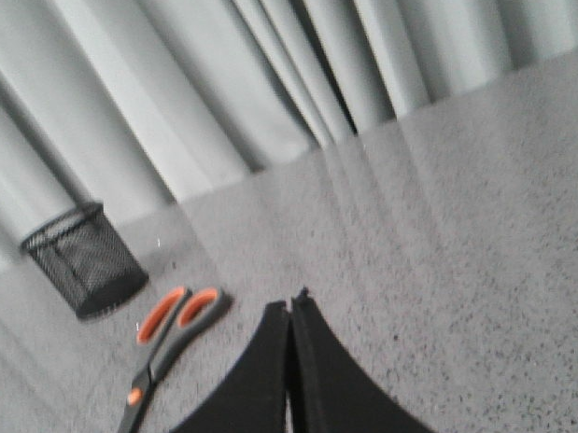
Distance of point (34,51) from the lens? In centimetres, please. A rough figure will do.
Its depth is about 64 centimetres.

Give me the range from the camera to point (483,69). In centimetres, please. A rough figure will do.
About 61 centimetres.

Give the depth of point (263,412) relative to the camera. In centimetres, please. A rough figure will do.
7 centimetres from the camera.

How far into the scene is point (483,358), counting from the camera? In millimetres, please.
About 235 millimetres.

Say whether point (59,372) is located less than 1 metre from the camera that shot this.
yes

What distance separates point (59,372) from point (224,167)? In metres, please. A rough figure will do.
Around 0.37 metres, point to point.

